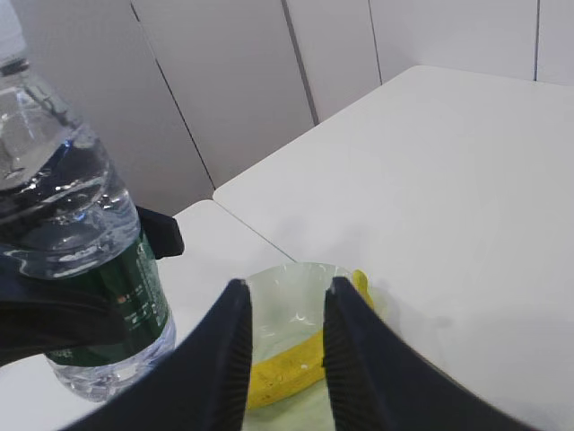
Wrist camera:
Input: What's the difference between how far point column 508, row 112 is and how far point column 465, row 179 is from the camera?
Output: 11.6 centimeters
Input: How far is point column 47, row 64 from where the picture was taken?
Output: 113.2 centimeters
Input: Which is nearest the camera out of point column 494, row 321 and point column 144, row 160?
Output: point column 494, row 321
Input: Quick one: point column 146, row 127 or point column 95, row 328, which is farther out from the camera?
Output: point column 146, row 127
Input: Can you estimate how far point column 508, row 112 is from point column 146, row 127?
Output: 99.6 centimeters
Input: Judging from the image, how far is point column 465, row 179 from point column 494, row 321?
Output: 26.4 centimeters
